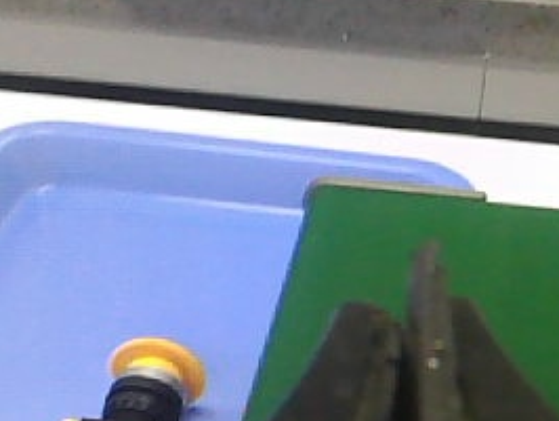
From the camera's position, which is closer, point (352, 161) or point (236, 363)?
point (236, 363)

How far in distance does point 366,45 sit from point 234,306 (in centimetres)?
20.0

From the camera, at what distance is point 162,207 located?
55.8cm

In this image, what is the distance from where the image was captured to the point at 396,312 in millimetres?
394

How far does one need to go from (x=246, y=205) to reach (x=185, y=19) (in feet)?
0.443

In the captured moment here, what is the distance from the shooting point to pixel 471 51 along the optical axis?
0.601 meters

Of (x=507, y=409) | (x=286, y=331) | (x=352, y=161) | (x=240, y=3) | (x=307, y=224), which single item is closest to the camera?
(x=507, y=409)

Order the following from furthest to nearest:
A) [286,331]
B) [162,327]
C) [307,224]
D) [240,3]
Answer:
1. [240,3]
2. [162,327]
3. [307,224]
4. [286,331]

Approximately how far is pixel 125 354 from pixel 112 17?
0.911 feet

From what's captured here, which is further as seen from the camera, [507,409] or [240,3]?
[240,3]

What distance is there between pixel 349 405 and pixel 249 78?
0.558 meters

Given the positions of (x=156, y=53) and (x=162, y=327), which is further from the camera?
(x=156, y=53)

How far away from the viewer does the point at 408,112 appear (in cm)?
63.5

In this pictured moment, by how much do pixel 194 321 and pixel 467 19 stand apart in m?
0.242

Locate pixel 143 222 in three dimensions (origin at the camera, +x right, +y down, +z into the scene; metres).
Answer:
(-0.069, 0.005, 0.548)

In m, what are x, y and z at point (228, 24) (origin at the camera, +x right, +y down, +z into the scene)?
(-0.031, -0.112, 0.621)

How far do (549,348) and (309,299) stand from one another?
9.2 cm

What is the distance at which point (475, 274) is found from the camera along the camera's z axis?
0.410 meters

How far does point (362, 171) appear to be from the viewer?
54.4cm

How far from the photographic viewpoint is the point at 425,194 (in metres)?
0.453

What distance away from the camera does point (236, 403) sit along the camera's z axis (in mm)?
439

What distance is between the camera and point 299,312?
0.396m

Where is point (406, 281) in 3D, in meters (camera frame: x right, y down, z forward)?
(0.050, 0.028, 0.408)
